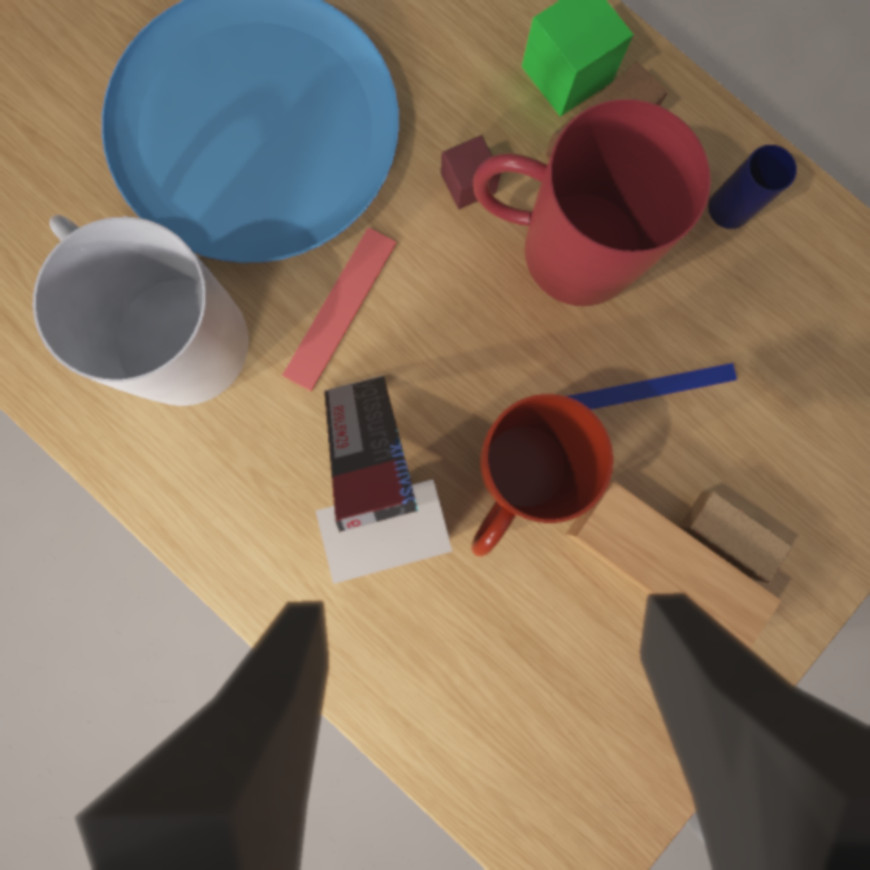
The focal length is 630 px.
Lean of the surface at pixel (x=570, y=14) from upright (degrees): 90°
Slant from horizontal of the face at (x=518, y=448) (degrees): 0°
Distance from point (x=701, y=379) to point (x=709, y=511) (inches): 3.6 inches
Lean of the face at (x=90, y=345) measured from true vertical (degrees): 1°
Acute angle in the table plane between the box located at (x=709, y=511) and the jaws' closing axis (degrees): 36°
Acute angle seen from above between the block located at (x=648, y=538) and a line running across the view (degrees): 36°
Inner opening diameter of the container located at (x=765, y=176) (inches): 1.2 inches
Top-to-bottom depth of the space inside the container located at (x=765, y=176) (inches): 2.0 inches
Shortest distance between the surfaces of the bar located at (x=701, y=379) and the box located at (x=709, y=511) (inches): 2.8 inches
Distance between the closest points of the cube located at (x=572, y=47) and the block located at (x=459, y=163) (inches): 2.7 inches
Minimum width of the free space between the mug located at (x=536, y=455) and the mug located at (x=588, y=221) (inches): 3.2 inches
